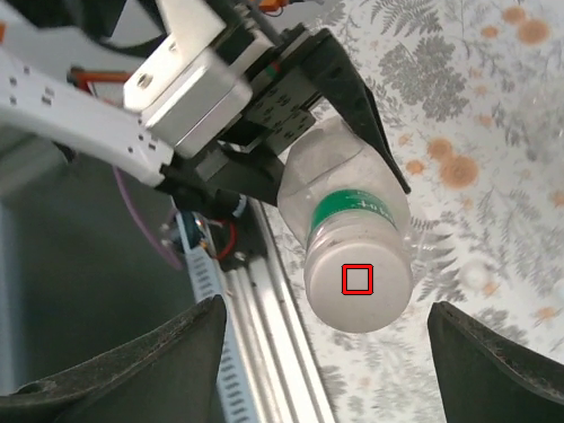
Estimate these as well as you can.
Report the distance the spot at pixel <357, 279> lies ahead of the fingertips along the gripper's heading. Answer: 0.012 metres from the fingertips.
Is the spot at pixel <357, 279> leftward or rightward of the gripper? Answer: Right, judging by the image.
